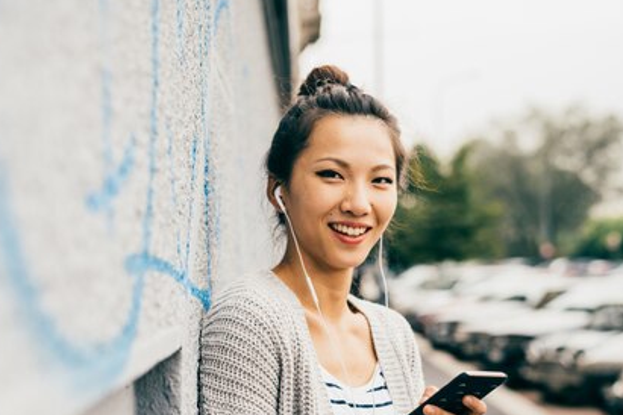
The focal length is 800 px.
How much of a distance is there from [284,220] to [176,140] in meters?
0.90

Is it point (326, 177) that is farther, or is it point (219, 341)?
point (326, 177)

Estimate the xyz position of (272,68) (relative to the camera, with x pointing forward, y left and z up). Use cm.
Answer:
(639, 32, 110)

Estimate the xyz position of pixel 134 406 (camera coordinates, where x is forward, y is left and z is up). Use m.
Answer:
(1.26, 0.28, -0.32)

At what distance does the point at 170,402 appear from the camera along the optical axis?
50.3 inches

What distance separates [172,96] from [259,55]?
340 cm

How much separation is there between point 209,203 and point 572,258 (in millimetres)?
56971

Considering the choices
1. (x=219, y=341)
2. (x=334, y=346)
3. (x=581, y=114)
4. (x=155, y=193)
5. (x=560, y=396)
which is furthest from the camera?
(x=581, y=114)

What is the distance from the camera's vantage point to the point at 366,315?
2.18 metres

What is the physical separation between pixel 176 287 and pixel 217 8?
1.04 metres

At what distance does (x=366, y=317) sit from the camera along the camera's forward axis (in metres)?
2.18

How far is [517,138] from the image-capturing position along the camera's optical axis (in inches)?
2133

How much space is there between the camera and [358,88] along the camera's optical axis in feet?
7.15

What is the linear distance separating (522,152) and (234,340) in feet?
179

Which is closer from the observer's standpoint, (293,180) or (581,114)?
(293,180)

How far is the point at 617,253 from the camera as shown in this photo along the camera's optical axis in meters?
46.8

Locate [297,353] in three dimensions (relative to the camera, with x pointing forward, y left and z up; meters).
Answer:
(1.67, 0.03, -0.31)

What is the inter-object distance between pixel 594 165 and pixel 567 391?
46.1 metres

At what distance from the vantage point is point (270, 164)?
214 cm

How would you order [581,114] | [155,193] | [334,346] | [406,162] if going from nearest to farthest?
1. [155,193]
2. [334,346]
3. [406,162]
4. [581,114]

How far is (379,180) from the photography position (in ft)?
6.75

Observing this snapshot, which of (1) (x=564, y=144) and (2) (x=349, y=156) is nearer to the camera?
(2) (x=349, y=156)

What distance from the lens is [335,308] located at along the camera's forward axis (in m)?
2.07
